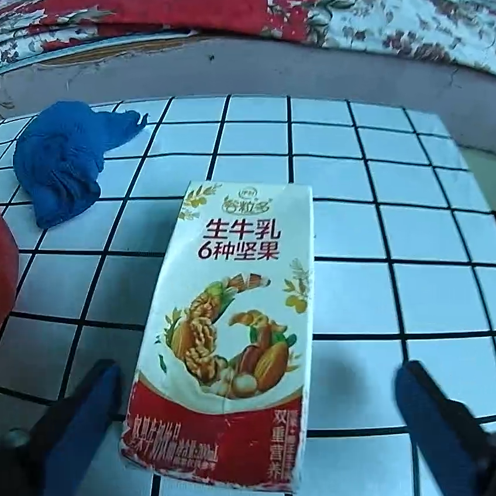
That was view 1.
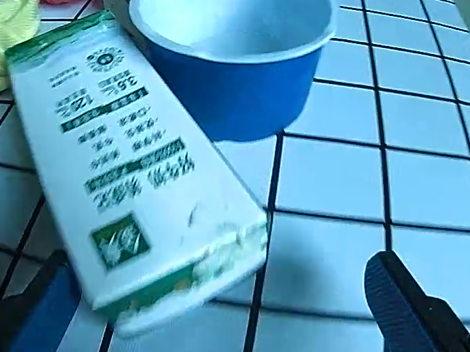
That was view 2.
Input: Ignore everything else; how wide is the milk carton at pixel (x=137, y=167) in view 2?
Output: 5.3cm wide.
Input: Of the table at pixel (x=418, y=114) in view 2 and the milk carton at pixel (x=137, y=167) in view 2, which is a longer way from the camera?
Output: I think the table.
